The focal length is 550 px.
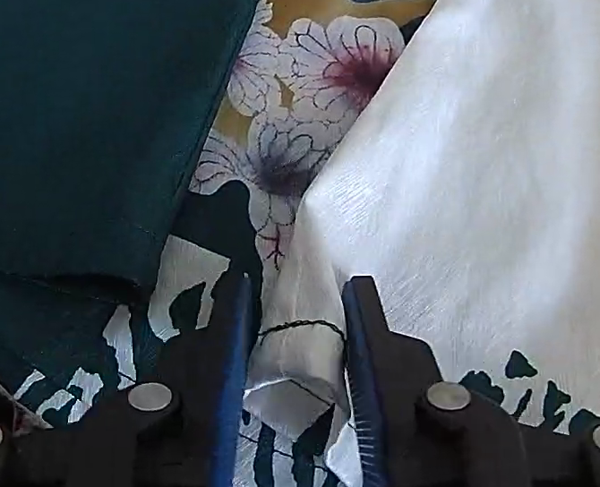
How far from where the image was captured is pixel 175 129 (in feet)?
0.453

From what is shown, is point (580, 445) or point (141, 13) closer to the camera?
point (580, 445)

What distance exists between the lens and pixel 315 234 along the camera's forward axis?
12.2cm

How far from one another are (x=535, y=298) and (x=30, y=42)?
172 millimetres

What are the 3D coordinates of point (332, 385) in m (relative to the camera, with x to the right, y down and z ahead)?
(0.007, 0.029, 0.111)

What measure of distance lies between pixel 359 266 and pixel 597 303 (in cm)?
6.4

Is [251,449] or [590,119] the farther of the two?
[590,119]

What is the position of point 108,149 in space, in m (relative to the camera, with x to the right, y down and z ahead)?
(-0.052, -0.024, 0.141)

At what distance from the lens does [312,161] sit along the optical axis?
0.144 meters

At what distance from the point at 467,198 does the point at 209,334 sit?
75 millimetres

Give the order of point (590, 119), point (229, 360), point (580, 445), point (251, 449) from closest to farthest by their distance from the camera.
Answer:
point (580, 445)
point (229, 360)
point (251, 449)
point (590, 119)

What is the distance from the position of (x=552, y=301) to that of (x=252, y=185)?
0.271ft

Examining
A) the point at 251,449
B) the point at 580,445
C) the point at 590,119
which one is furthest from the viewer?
the point at 590,119

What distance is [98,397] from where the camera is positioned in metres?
0.123

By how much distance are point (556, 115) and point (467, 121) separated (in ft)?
0.099

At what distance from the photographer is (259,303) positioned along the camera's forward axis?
130mm

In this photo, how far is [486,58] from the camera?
15.2 centimetres

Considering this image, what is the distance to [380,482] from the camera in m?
0.074

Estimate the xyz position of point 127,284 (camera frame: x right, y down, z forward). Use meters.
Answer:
(-0.040, 0.010, 0.126)

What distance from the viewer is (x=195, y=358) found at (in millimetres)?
94

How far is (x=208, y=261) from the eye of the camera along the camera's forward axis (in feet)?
0.445

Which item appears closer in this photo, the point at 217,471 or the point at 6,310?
the point at 217,471

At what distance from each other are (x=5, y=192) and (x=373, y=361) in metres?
0.113
